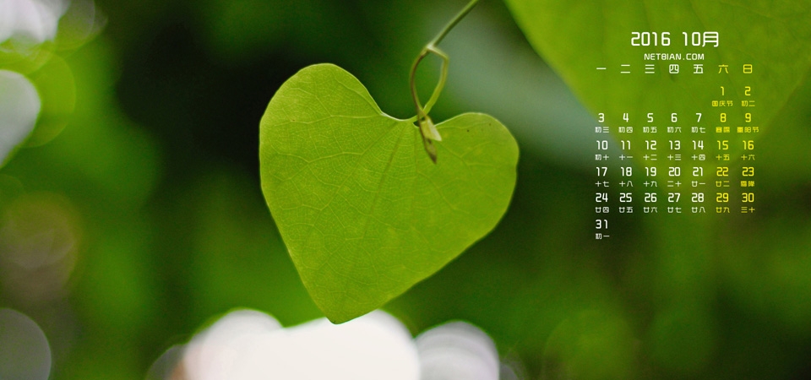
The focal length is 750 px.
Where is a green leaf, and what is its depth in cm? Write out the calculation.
Location: (373, 188)
Endpoints: (259, 158), (498, 221)
Apparent size = √((498 − 259)² + (221 − 158)²) = 247 px
True size ≈ 5.5 cm
Depth = focal length × true size / apparent size = 750 × 5.5 / 247 = 16.7 cm
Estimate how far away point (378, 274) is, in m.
0.166
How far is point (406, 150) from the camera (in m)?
0.174
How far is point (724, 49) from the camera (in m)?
0.148
